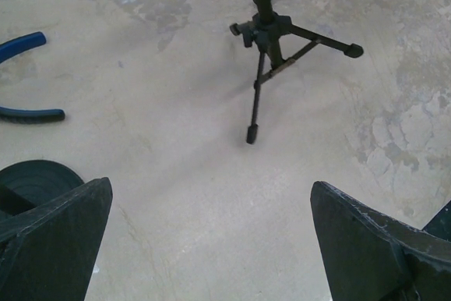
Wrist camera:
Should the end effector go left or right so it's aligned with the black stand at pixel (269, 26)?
Right
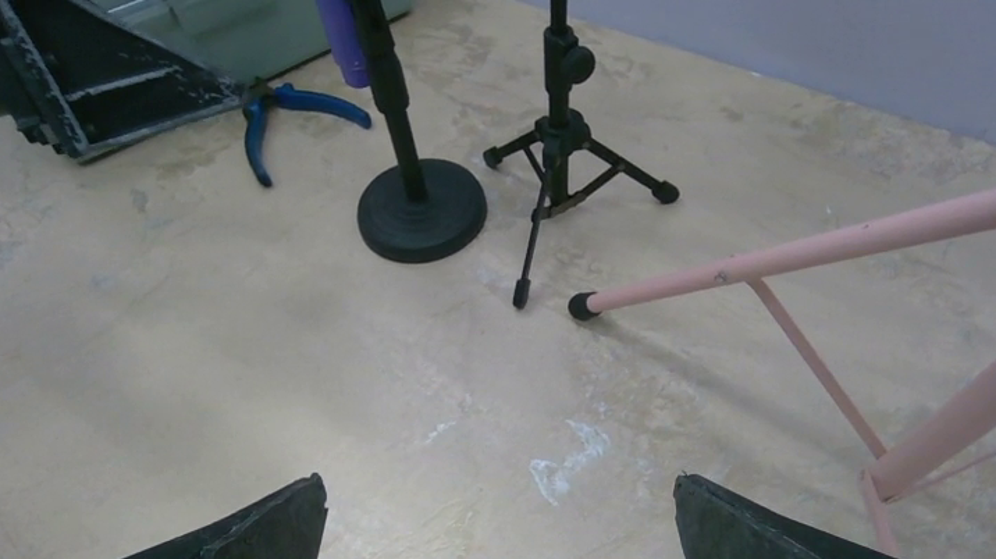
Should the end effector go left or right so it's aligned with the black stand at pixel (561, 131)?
Right
